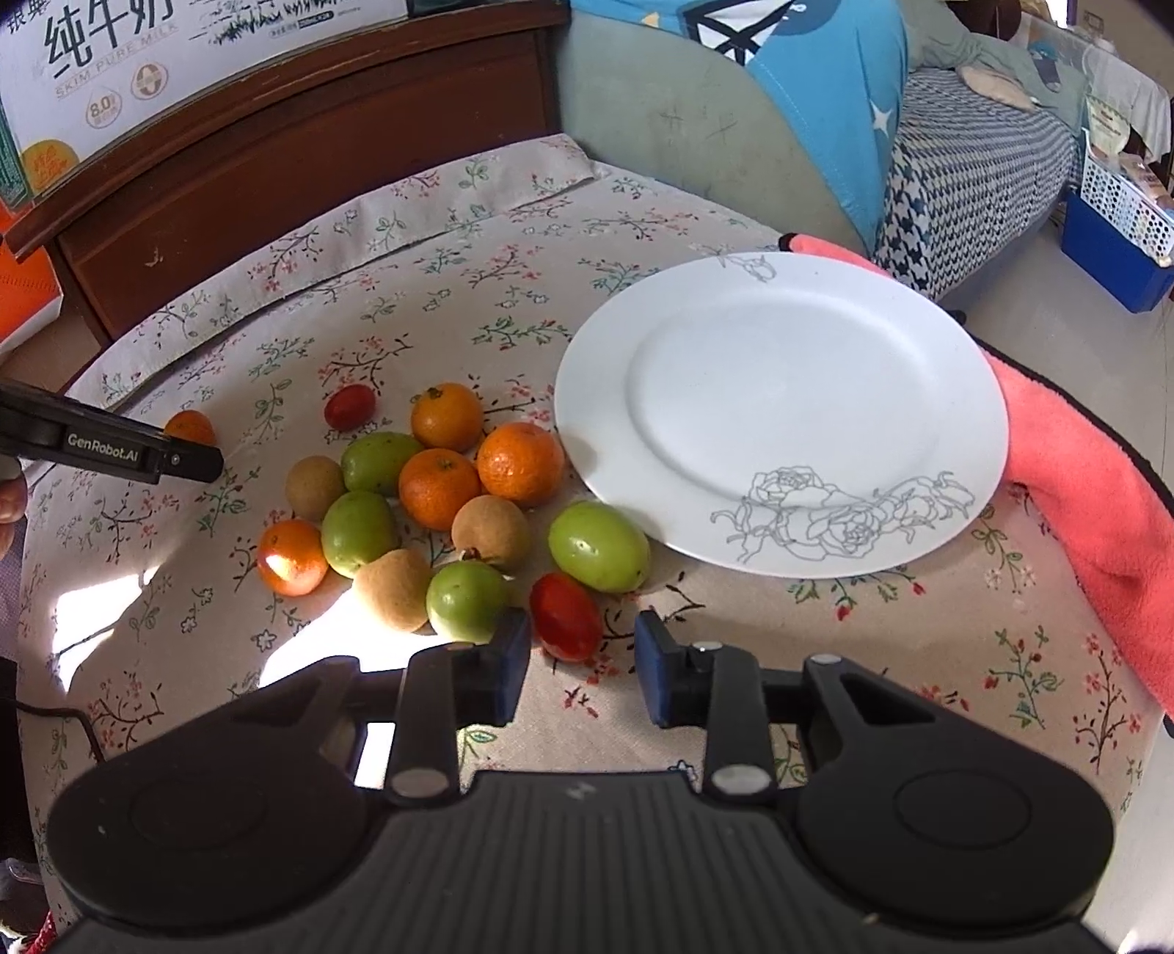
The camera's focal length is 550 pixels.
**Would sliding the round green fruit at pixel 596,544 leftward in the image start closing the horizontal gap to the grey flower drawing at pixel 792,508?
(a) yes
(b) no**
b

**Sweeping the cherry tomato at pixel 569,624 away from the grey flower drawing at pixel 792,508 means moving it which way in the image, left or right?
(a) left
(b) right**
a

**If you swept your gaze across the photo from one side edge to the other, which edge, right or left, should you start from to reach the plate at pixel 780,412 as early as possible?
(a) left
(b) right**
b

